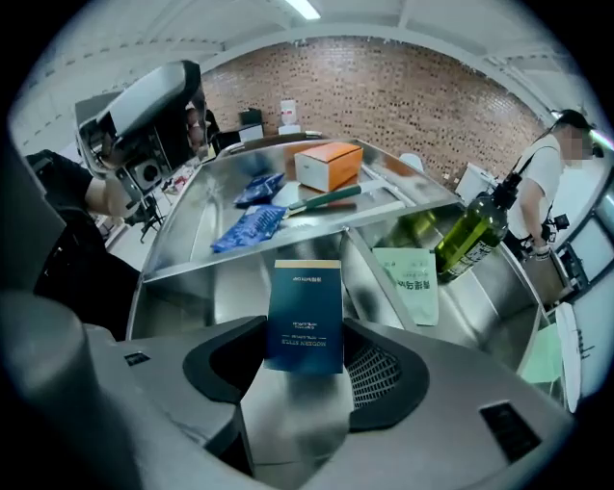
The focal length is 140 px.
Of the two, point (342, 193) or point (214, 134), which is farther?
point (214, 134)

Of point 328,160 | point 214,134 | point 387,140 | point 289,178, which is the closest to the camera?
point 328,160

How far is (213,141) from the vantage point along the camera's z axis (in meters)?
1.412

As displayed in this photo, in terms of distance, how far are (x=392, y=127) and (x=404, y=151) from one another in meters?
0.593

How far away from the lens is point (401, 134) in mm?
2341

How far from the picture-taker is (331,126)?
2752mm

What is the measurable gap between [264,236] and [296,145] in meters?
0.285

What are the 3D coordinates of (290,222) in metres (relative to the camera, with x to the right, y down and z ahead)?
(-0.032, -0.044, 0.280)

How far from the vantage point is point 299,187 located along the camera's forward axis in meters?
0.352

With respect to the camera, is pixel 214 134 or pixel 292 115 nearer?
pixel 214 134

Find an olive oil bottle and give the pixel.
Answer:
(470, 235)

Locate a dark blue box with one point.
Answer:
(305, 316)

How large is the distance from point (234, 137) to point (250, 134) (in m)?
0.223

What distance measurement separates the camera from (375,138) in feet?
8.593

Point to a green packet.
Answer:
[413, 283]

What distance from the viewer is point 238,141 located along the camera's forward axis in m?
1.389

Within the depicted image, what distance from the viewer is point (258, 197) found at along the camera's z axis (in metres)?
0.322

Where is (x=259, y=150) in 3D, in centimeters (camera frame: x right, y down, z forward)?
(-12.5, -25.4, 33.6)

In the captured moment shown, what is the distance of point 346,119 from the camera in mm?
2541

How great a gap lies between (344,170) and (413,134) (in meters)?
3.610
